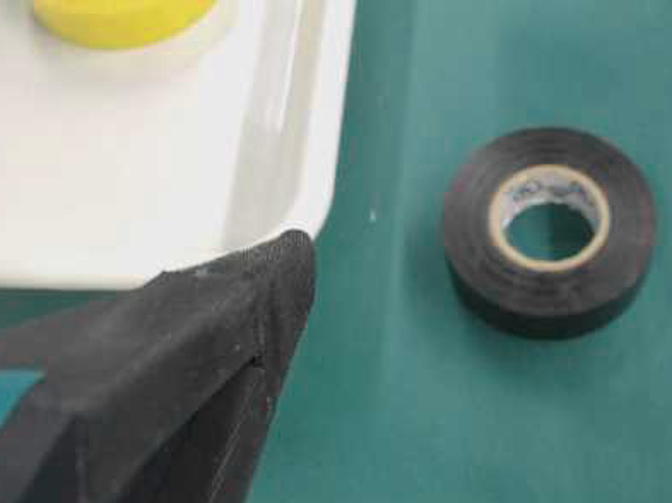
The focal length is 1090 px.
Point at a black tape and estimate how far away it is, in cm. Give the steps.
Position in the image: (536, 303)
Edge pixels: (443, 233), (654, 233)
Span in pixels = 654 - 443 = 211 px
True span ~ 6.4 cm
Distance from the camera = focal length * true span / span in pixels = 1090 * 6.4 / 211 = 33.1 cm
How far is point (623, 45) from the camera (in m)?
0.388
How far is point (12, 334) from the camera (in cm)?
11.2
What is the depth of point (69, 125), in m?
0.373
